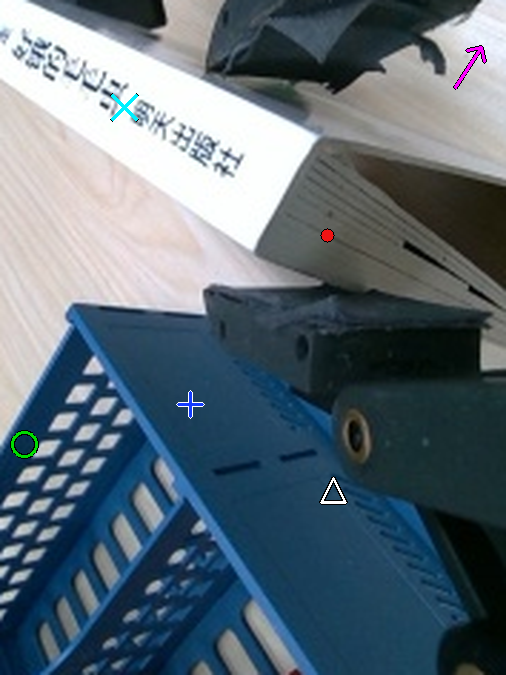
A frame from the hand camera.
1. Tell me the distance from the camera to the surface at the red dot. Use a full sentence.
The range from the camera to the surface at the red dot is 8.7 centimeters.
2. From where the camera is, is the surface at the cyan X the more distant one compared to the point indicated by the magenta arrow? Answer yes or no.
No.
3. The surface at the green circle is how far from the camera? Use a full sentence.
The estimated depth of the surface at the green circle from the camera is 27.6 centimeters.
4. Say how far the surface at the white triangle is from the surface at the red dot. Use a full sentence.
The estimated distance from the surface at the red dot to the surface at the white triangle is 16.6 centimeters.
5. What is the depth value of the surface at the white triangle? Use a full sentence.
The estimated depth of the surface at the white triangle from the camera is 23.7 centimeters.
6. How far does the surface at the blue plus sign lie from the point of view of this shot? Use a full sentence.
Relative to the camera, the surface at the blue plus sign sits at a depth of 22.8 centimeters.
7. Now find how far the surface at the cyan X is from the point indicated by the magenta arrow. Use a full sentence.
The distance from the point indicated by the magenta arrow to the surface at the cyan X is 19.0 centimeters.
